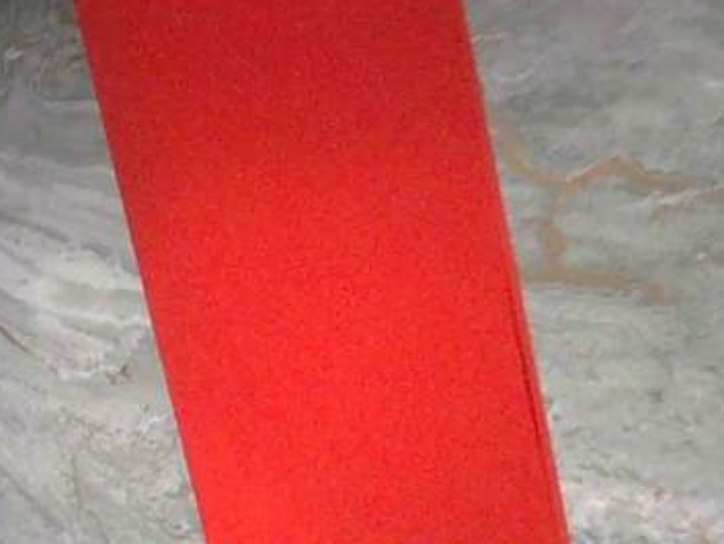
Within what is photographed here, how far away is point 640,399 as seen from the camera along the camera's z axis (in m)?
0.121

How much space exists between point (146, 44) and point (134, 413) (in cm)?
9.5

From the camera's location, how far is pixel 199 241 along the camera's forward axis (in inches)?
7.07

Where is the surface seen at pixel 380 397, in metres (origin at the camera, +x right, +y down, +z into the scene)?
(0.003, 0.024, 0.153)

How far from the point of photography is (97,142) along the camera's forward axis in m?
0.198

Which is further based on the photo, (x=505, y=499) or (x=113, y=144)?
(x=113, y=144)

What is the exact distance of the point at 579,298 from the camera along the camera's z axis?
0.124 m

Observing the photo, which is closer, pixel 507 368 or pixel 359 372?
pixel 507 368

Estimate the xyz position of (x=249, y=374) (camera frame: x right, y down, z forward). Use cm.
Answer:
(-2.5, 2.3, 17.7)

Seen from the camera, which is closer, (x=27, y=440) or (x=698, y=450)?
(x=698, y=450)

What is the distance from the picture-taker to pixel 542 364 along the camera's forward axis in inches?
5.13

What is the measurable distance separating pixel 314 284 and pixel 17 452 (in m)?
0.158

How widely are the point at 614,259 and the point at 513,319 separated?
2.0 cm

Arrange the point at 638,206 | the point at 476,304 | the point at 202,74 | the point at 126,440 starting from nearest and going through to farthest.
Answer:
1. the point at 638,206
2. the point at 476,304
3. the point at 202,74
4. the point at 126,440

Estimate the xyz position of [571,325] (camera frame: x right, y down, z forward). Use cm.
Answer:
(3.3, 0.8, 12.6)

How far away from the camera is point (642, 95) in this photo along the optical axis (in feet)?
0.370

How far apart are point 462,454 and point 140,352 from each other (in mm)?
97

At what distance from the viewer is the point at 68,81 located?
0.201 m

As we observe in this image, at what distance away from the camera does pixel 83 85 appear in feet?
0.649

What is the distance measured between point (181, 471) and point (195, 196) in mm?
73

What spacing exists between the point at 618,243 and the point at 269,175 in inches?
2.84

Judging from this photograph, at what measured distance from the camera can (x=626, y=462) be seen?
124 millimetres

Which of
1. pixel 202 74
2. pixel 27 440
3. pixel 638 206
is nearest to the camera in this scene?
pixel 638 206
